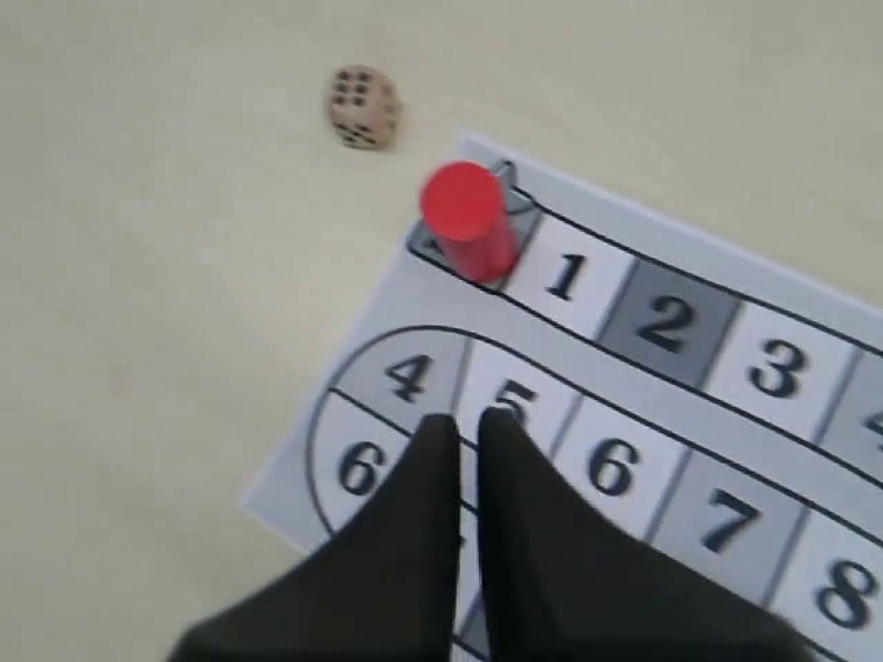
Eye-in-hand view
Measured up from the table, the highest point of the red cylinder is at 5.5 cm.
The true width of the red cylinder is 3.0 cm.
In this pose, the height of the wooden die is 3.0 cm.
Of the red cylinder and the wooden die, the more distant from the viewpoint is the wooden die.
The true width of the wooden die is 3.6 cm.
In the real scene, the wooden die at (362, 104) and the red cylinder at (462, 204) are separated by 9.2 cm, point to point.
